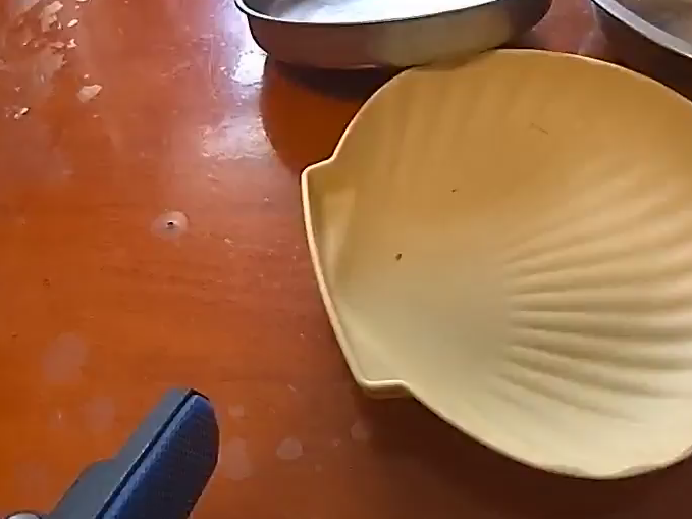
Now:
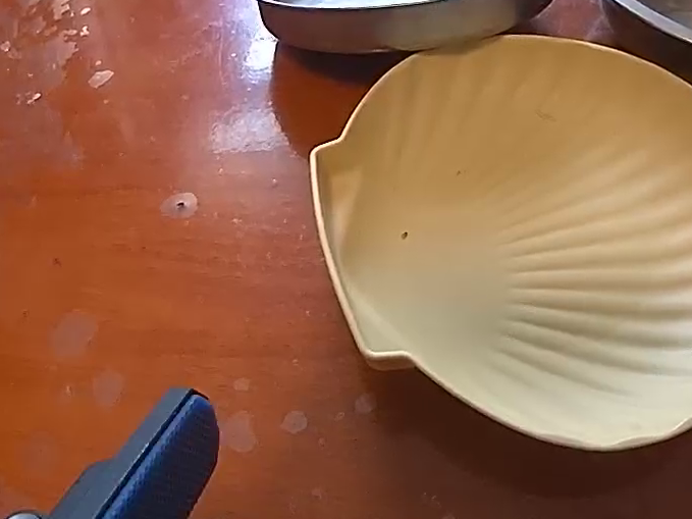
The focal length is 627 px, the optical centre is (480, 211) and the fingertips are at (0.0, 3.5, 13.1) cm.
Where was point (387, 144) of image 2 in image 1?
[380, 162]
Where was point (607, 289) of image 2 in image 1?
[606, 310]
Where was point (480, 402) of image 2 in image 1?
[478, 430]
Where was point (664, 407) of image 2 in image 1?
[666, 432]
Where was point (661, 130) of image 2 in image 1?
[659, 145]
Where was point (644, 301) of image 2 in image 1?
[644, 322]
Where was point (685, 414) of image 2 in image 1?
[687, 439]
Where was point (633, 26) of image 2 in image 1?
[629, 38]
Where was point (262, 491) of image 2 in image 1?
out of view
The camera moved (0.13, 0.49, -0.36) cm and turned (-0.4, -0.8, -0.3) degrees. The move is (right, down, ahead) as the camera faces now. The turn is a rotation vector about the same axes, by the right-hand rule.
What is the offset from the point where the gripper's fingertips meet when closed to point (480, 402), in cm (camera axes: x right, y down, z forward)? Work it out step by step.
In image 1: (478, 430)
Lens distortion: too large to triangulate
Depth ≈ 14.5 cm
Right of the camera = (x − centre x) × depth ÷ focal length = (480 − 480) × 14.5 ÷ 627 = 0.0 cm
Down from the camera = (y − centre y) × depth ÷ focal length = (402 − 211) × 14.5 ÷ 627 = 4.4 cm
From the fingertips = (right, down, depth) − fingertips = (0.0, 4.4, 14.5) − (0.0, 3.5, 13.1) = (0.0, 0.9, 1.4) cm
Between the fingers? maybe
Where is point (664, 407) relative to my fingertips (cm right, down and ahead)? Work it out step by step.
In image 1: (666, 432)
Lens distortion: too large to triangulate
Depth ≈ 14.9 cm
Right of the camera ≈ 4.7 cm
Down from the camera ≈ 5.0 cm
From the fingertips = (right, down, depth) − fingertips = (4.7, 5.0, 14.9) − (0.0, 3.5, 13.1) = (4.7, 1.5, 1.8) cm
Between the fingers? no
